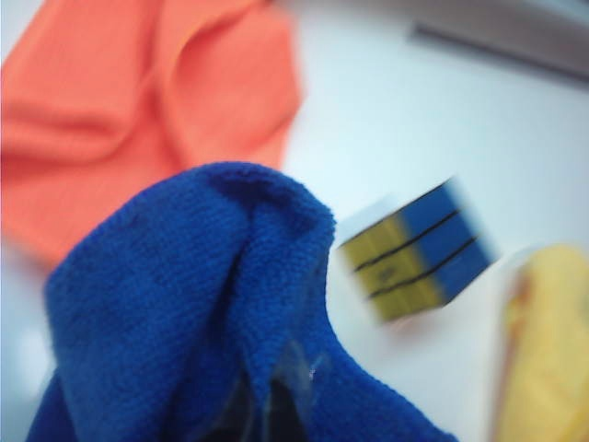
camera-nearest of the point at (63, 17) and the point at (209, 274): point at (209, 274)
lens-to-point at (214, 287) distance (meters): 0.105
depth at the point at (251, 119) (meters): 0.239
which farther the point at (121, 359) or the point at (445, 426): point at (445, 426)
the point at (285, 161) distance from lens (meters): 0.275
real distance the point at (285, 161) to the point at (251, 119) (meters): 0.044
the point at (445, 426) ↔ the point at (121, 359) distance (meters): 0.241
